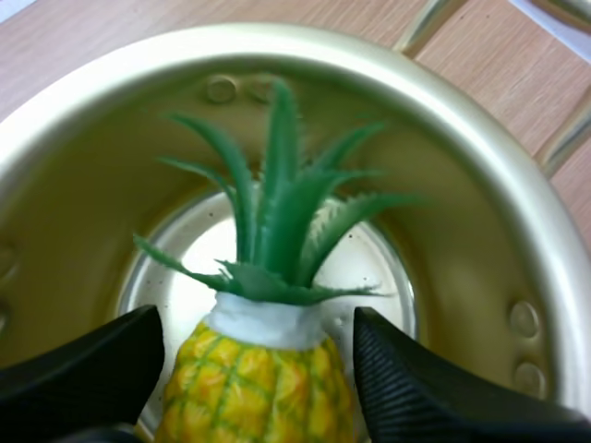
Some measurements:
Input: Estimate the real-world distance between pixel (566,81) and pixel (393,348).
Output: Approx. 151 mm.
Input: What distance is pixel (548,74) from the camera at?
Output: Approx. 156 mm.
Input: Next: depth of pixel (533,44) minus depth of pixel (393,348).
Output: Approx. 78 mm.
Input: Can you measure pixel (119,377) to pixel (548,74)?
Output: Approx. 200 mm.
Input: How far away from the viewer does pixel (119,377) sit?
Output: Approx. 91 mm.
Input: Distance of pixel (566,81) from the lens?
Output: Approx. 155 mm.
